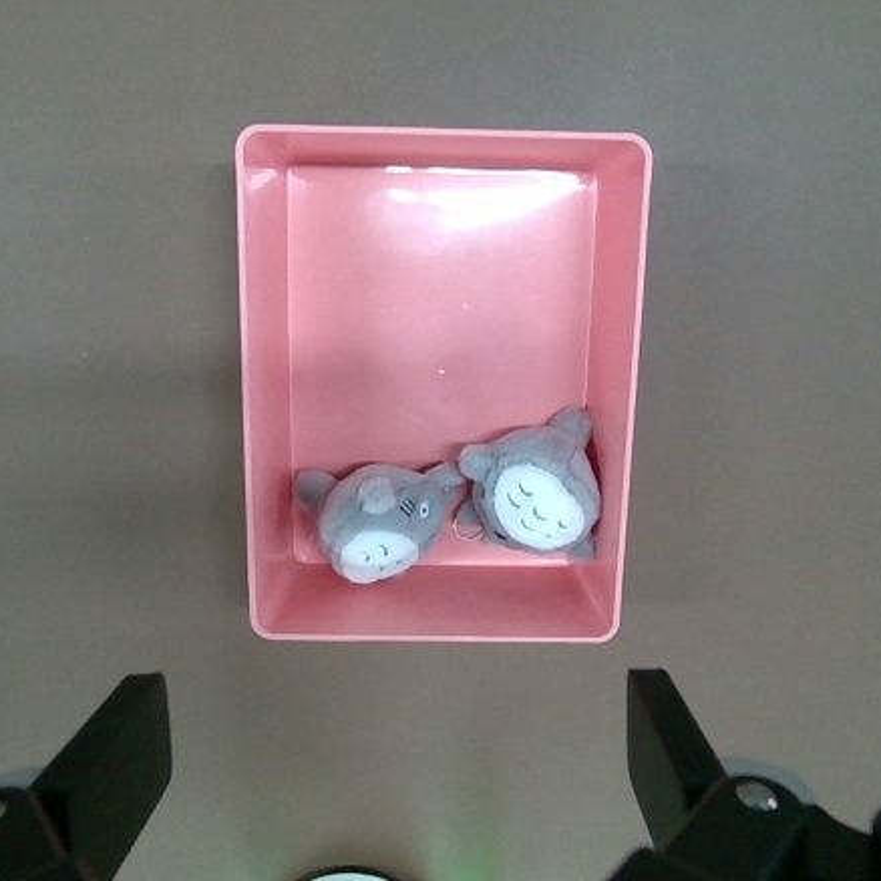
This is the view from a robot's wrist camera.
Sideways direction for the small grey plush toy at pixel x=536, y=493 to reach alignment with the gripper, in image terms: left.
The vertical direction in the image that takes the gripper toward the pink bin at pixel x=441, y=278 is up.
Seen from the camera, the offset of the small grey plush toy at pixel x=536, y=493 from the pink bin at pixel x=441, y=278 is 6 centimetres right, 15 centimetres down and 4 centimetres back.
